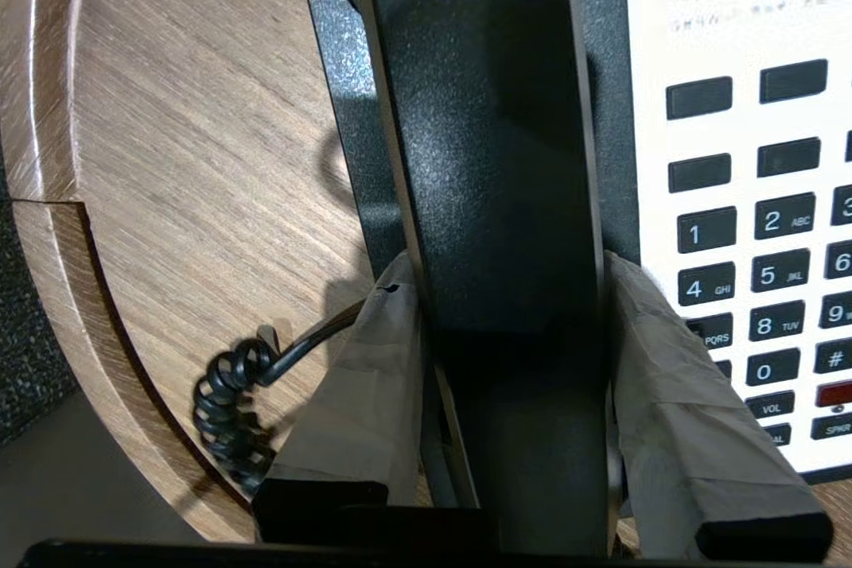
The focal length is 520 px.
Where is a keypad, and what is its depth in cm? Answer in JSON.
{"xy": [780, 268], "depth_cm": 13.9}
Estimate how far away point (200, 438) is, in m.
0.196
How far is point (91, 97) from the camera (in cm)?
15.3
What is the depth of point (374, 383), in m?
0.095
